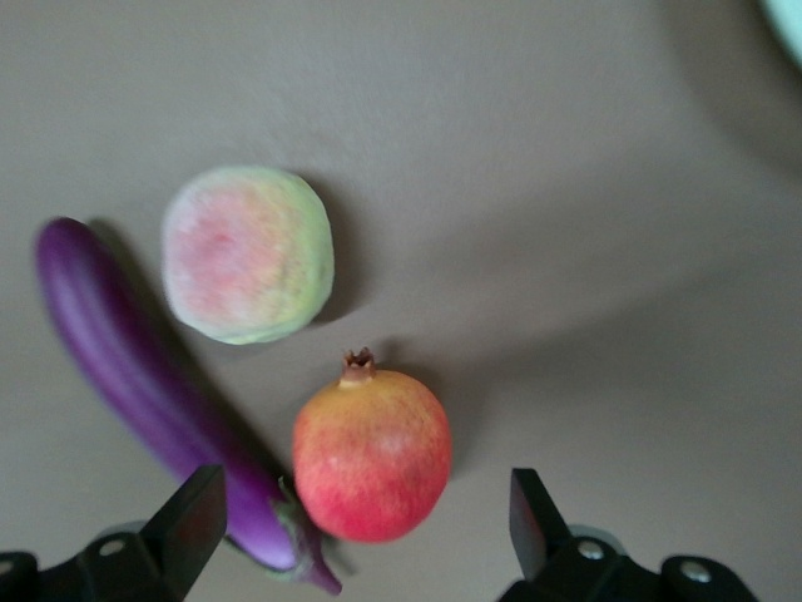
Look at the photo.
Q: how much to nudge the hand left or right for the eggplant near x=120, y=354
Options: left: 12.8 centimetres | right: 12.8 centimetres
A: left: 12.8 centimetres
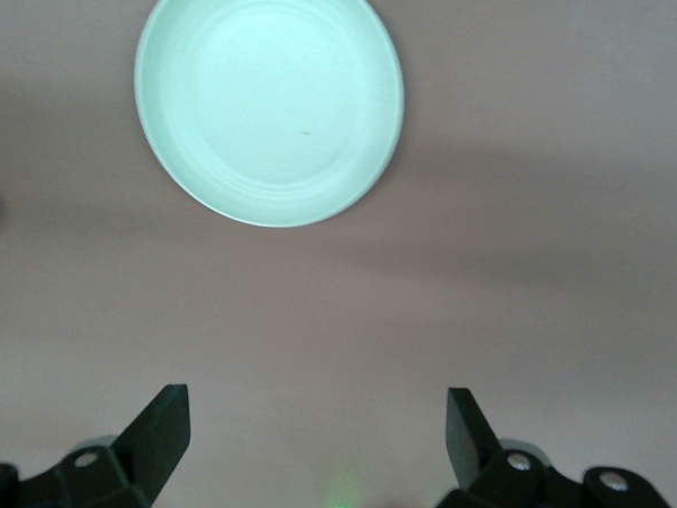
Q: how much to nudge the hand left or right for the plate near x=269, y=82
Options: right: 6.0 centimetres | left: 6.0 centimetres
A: left: 6.0 centimetres
